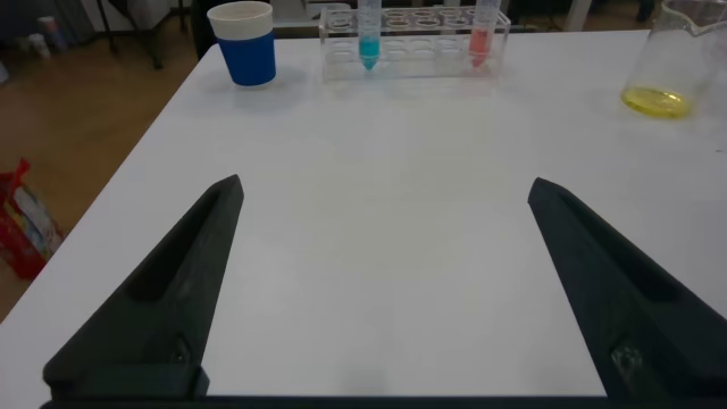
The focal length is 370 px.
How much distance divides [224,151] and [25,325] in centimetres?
21.2

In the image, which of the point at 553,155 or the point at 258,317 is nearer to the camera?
the point at 258,317

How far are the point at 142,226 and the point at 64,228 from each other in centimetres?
133.1

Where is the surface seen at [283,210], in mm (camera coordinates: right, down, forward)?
(-64, 6, 320)

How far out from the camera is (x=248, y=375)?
0.723 feet

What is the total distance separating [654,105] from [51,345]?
59.4 cm

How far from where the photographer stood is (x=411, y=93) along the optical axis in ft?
1.536

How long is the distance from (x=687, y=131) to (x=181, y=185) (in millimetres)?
534

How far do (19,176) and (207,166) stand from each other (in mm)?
968

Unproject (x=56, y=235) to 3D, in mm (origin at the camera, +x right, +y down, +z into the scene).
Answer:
(-976, 105, 1176)

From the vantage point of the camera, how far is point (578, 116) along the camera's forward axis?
16.62 inches

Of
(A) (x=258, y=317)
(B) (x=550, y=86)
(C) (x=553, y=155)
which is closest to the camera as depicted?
(A) (x=258, y=317)

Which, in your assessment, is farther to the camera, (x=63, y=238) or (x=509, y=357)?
(x=63, y=238)

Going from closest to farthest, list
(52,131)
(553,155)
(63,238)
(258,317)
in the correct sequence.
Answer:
(258,317) < (553,155) < (63,238) < (52,131)

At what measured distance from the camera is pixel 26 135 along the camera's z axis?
5.808 ft

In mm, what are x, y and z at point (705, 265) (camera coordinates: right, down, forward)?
(260, 46, 271)

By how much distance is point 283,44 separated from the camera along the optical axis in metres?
0.591

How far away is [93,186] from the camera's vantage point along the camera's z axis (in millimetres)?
1474

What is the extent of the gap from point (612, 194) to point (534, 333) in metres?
0.173

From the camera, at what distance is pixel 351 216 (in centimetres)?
31.4

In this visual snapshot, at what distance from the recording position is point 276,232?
30.2 cm

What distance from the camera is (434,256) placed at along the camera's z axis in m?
0.281

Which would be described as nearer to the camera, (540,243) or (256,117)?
(540,243)
